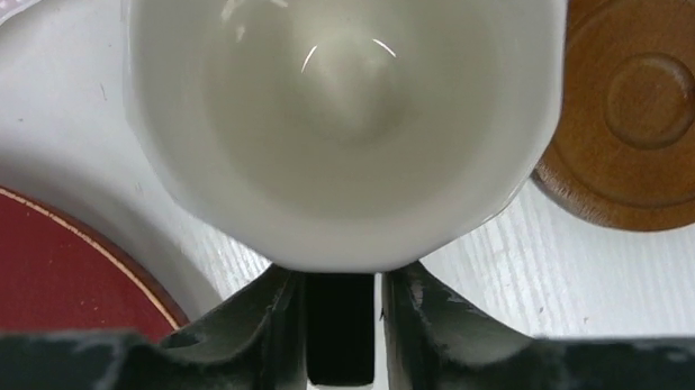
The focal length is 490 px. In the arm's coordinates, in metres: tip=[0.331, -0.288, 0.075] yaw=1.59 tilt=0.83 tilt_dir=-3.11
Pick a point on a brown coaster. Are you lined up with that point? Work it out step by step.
Brown coaster: at (659, 151)
Where the gripper would land if it went straight down: (347, 244)
Error right in the image ≈ 0.128 m
Error up in the image ≈ 0.029 m
Image right, in the arm's axes = (cos(yaw), sin(yaw)) = (cos(1.59), sin(1.59)) = (-0.019, 1.000)
Image up, in the arm's axes = (-sin(yaw), cos(yaw)) = (-1.000, -0.019)
Move = error right × image right + error up × image up = 0.128 × (-0.019, 1.000) + 0.029 × (-1.000, -0.019) = (-0.031, 0.127) m
Goal = tip + move = (0.331, -0.288) + (-0.031, 0.127) = (0.300, -0.161) m
Distance to move = √((-0.031)² + 0.127²) = 0.131 m
Lined up (within 0.02 m)? 0.131 ≥ 0.02, so no
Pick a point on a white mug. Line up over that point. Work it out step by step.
White mug: at (264, 57)
Where the gripper would land if it went straight down: (347, 244)
Error right in the image ≈ -0.018 m
Error up in the image ≈ 0.049 m
Image right, in the arm's axes = (cos(yaw), sin(yaw)) = (cos(1.59), sin(1.59)) = (-0.019, 1.000)
Image up, in the arm's axes = (-sin(yaw), cos(yaw)) = (-1.000, -0.019)
Move = error right × image right + error up × image up = -0.018 × (-0.019, 1.000) + 0.049 × (-1.000, -0.019) = (-0.049, -0.019) m
Goal = tip + move = (0.331, -0.288) + (-0.049, -0.019) = (0.282, -0.307) m
Distance to move = √((-0.049)² + (-0.019)²) = 0.053 m
Lined up before moving (within 0.02 m)? 0.053 ≥ 0.02, so no
